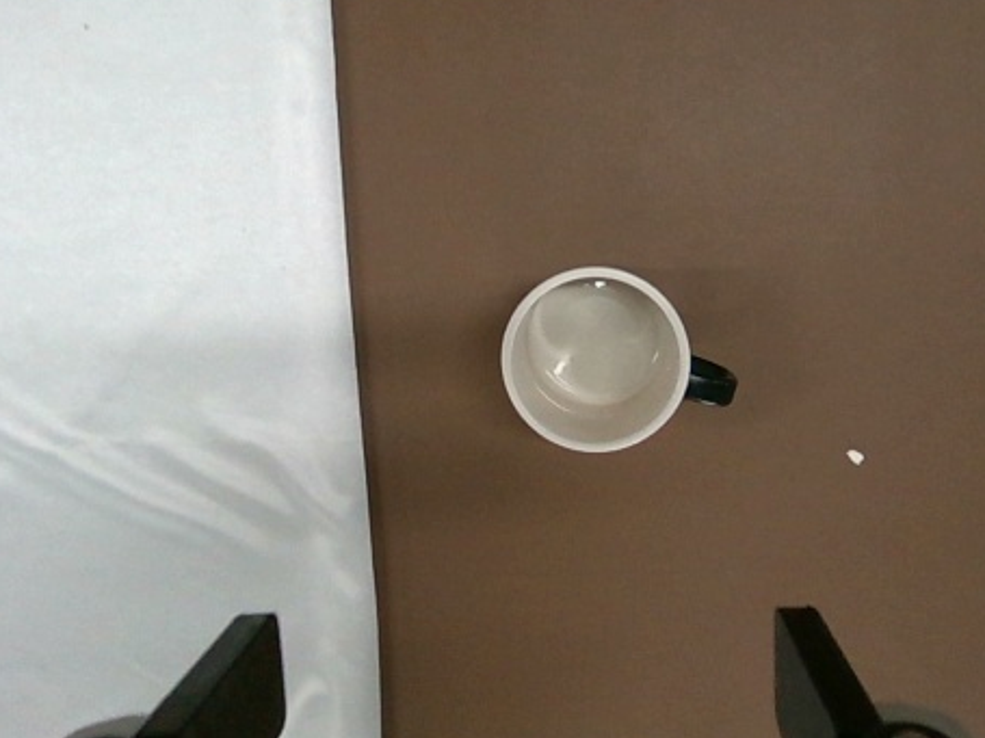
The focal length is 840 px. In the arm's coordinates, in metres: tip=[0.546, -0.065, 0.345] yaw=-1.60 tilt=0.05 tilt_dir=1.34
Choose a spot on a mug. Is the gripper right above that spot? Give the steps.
Mug: pixel (602, 366)
Going straight down, the gripper lands at: (588, 355)
Offset right in the image ≈ 0.008 m
Offset up in the image ≈ -0.007 m
Image right, in the arm's axes = (cos(yaw), sin(yaw)) = (cos(-1.60), sin(-1.60)) = (-0.029, -1.000)
Image up, in the arm's axes = (-sin(yaw), cos(yaw)) = (1.000, -0.029)
Move = offset right × image right + offset up × image up = 0.008 × (-0.029, -1.000) + (-0.007) × (1.000, -0.029) = (-0.007, -0.008) m
Target = tip + move = (0.546, -0.065) + (-0.007, -0.008) = (0.539, -0.073) m
Distance to move = √((-0.007)² + (-0.008)²) = 0.011 m
Lined up (within 0.02 m)? 0.011 < 0.02, so yes
